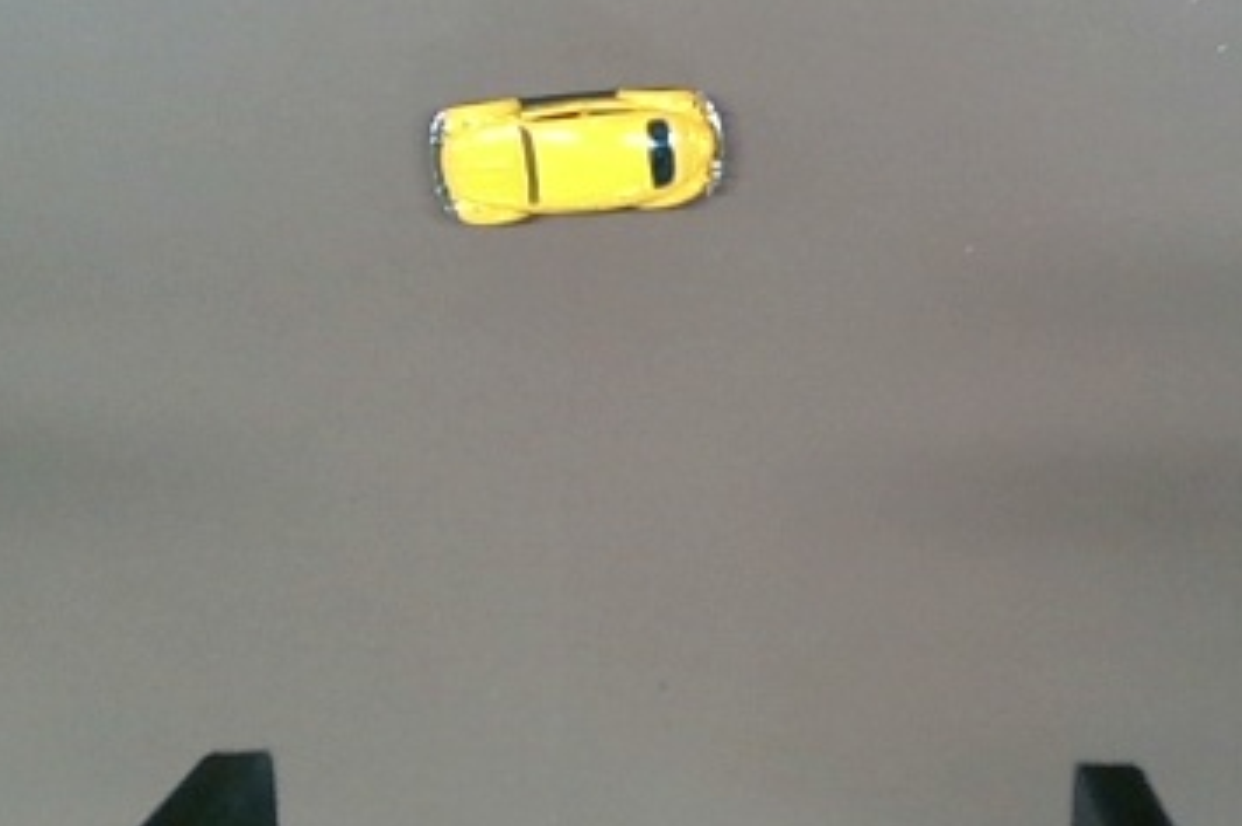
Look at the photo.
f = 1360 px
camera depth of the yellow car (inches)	19.8
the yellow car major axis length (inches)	4.3
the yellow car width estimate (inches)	1.8
